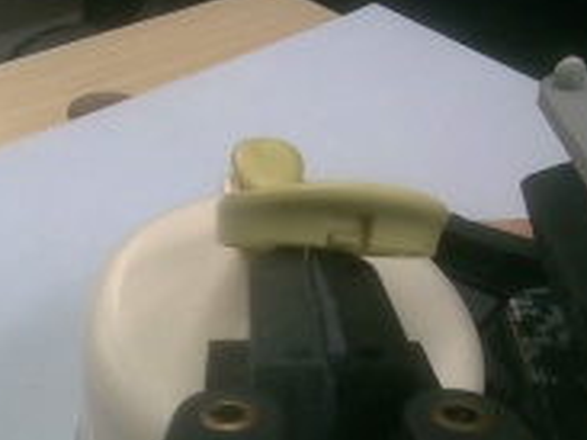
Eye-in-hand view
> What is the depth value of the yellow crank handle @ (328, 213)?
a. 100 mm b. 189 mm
a.
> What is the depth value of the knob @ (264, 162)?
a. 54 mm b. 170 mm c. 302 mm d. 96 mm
b.
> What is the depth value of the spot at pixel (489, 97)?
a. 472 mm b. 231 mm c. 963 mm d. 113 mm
a.
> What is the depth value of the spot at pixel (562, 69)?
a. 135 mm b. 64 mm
a.
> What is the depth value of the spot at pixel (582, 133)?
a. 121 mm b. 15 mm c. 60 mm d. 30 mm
a.
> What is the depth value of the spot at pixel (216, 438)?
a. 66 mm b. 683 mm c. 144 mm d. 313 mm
a.
